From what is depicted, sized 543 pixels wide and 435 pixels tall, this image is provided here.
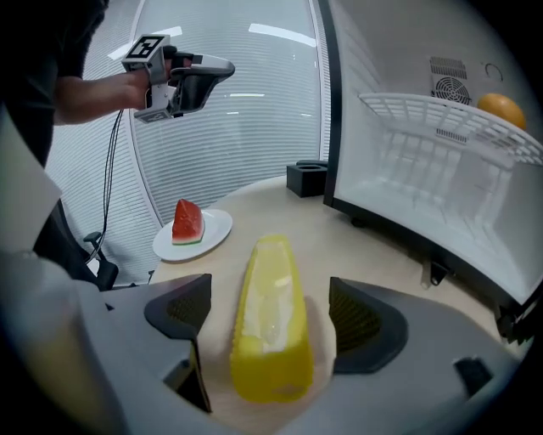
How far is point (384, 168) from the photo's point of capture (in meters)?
0.14

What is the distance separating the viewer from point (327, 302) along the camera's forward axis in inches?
4.26

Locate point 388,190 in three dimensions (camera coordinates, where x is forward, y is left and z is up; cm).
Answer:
(14.0, -16.1, 3.5)

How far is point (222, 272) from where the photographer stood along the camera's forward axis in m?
0.15

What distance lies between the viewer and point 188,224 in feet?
0.60

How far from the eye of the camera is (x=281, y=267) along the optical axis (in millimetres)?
97

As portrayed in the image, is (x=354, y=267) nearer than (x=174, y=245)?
Yes

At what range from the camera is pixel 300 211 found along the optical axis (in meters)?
0.28

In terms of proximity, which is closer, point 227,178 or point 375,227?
point 375,227

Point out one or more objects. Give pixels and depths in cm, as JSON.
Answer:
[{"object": "plate", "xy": [211, 232], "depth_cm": 21.5}]

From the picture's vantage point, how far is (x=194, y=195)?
65.7 centimetres

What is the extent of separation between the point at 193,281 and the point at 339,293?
0.292ft

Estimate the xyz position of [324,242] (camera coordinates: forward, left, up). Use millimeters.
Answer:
(186, -81, -41)

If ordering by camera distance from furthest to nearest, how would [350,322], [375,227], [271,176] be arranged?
[271,176] > [375,227] > [350,322]

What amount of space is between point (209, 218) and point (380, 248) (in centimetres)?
31.5

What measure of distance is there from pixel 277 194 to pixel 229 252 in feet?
0.81

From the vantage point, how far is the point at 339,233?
20.2cm

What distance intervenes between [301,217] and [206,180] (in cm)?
60.3
